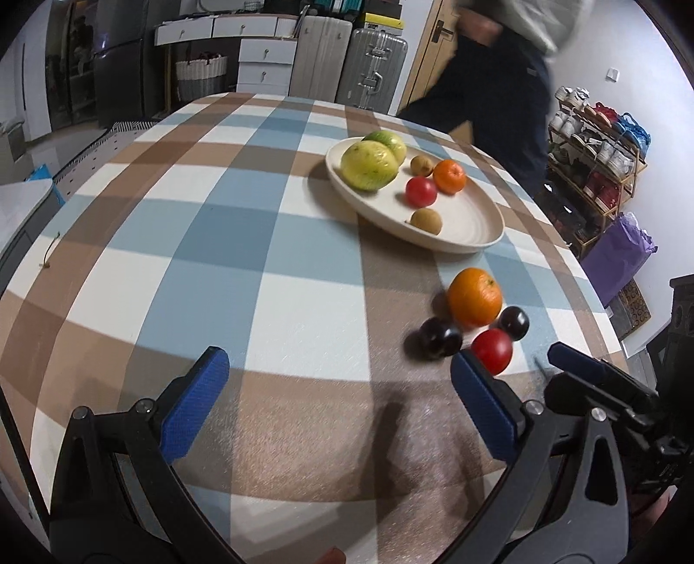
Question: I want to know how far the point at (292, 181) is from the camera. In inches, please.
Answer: Its depth is about 9.6 in.

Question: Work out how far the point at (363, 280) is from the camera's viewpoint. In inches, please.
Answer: Estimated at 7.1 in.

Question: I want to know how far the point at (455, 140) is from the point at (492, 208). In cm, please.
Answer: Approximately 37.6 cm.

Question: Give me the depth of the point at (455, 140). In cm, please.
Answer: 53.5 cm or so.

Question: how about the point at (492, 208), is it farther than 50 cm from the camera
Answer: no

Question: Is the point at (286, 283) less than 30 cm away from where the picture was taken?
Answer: yes

